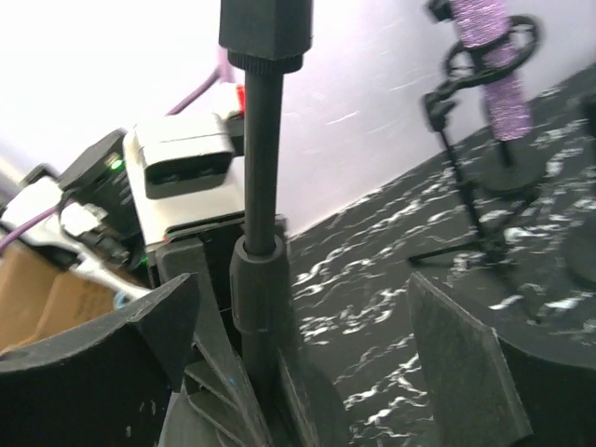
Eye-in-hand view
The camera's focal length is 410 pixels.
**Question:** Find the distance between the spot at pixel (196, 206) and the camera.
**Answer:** 21.9 centimetres

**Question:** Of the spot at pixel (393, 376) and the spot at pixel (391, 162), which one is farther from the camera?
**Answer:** The spot at pixel (391, 162)

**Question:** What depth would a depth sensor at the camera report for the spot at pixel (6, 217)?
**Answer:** 44.9 centimetres

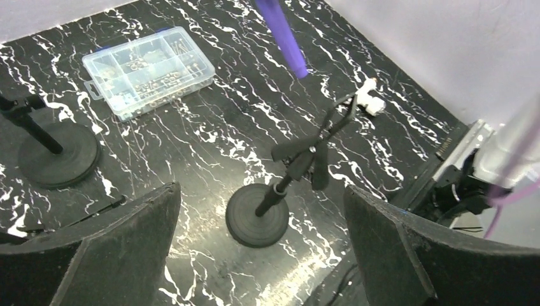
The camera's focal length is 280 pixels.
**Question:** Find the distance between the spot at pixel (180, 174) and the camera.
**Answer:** 47.9 centimetres

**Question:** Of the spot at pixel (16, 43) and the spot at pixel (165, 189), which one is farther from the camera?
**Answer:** The spot at pixel (16, 43)

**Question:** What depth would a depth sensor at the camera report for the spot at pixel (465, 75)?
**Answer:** 66.2 centimetres

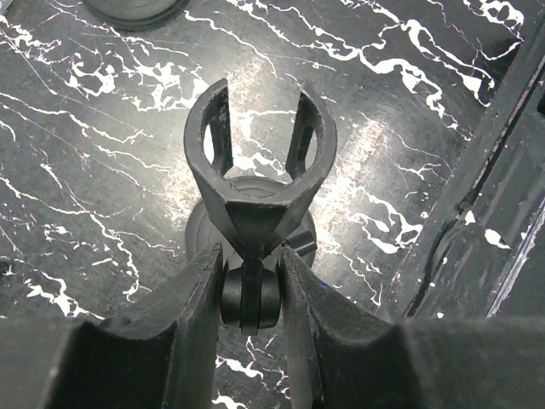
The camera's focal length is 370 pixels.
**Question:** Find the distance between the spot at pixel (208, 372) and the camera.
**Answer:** 9.6 centimetres

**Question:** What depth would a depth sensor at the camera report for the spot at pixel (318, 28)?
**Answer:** 34.5 centimetres

